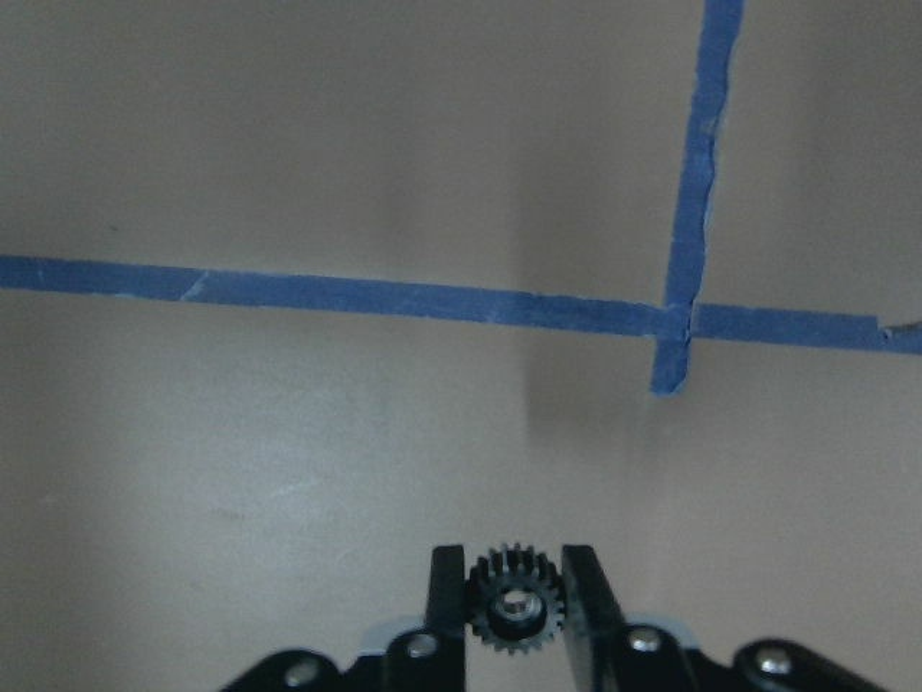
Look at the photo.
Q: How big a vertical shift, in the gripper frame, aims the gripper at the bearing gear?
A: 3 millimeters up
